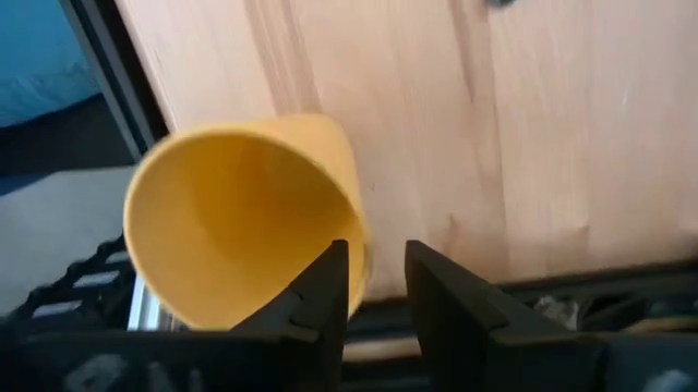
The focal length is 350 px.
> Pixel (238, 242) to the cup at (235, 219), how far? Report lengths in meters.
About 0.011 m.
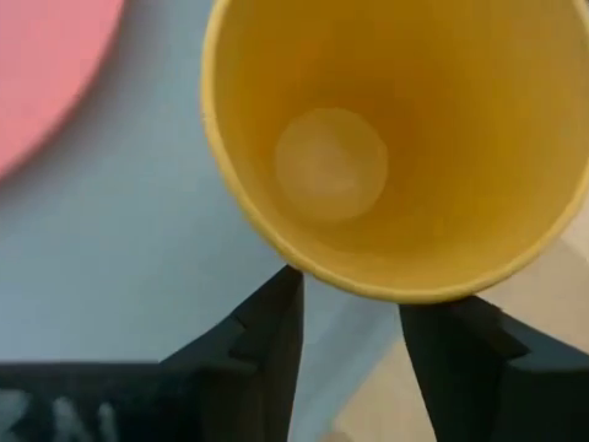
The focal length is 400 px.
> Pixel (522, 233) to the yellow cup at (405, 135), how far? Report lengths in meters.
About 0.068 m.
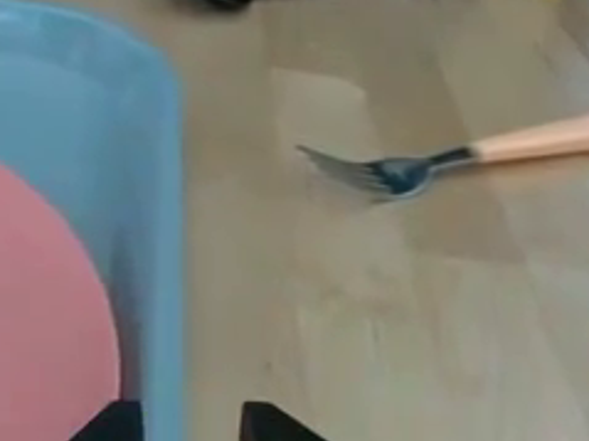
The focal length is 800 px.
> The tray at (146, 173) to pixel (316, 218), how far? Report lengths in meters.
About 0.073 m.
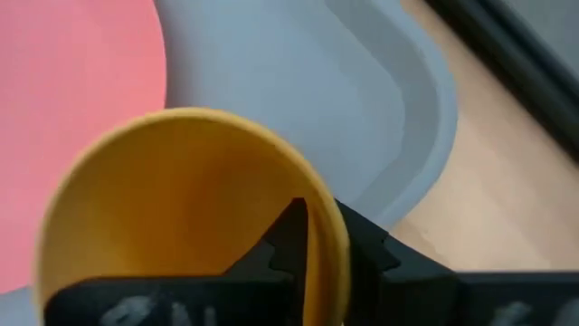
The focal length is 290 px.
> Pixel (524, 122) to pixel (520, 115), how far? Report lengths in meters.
About 0.005 m.
